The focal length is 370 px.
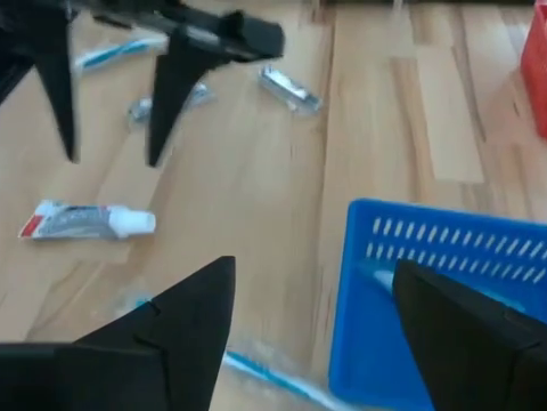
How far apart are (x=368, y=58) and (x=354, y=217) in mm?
261

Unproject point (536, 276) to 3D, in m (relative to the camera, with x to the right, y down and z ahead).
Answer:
(0.175, 0.047, 0.238)

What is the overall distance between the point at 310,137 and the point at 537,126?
21.4 centimetres

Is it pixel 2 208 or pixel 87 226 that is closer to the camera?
pixel 87 226

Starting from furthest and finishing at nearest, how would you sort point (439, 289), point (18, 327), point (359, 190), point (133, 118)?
point (133, 118) > point (359, 190) > point (18, 327) > point (439, 289)

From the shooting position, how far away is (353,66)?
40.1 centimetres

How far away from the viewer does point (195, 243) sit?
0.279m

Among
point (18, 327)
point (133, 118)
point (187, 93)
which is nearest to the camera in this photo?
point (187, 93)

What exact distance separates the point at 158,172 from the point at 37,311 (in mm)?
135

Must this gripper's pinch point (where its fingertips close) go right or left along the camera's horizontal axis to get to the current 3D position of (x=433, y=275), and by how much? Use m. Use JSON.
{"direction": "right", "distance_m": 0.025}

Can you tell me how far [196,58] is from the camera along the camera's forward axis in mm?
211

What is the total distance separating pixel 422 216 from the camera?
222mm

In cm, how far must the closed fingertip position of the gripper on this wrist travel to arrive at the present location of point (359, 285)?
15.4

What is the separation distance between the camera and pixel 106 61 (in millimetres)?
420

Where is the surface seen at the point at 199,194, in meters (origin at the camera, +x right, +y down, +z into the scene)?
(-0.060, -0.009, 0.306)

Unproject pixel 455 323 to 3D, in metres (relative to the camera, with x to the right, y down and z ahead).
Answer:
(0.037, 0.024, 0.072)

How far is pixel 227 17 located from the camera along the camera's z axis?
0.220 meters

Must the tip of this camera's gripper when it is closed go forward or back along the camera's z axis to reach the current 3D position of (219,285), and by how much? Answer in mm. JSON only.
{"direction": "back", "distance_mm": 21}

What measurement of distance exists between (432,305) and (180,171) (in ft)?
0.888

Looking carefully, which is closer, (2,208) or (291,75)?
(2,208)

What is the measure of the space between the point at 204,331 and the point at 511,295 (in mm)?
242

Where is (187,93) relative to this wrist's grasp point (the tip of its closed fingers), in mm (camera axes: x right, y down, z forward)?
(-64, -84, 109)

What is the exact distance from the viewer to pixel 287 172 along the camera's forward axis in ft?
1.039

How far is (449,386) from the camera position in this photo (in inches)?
2.98

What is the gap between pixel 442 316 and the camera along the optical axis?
0.253 ft

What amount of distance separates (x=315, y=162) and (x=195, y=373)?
26.3 cm
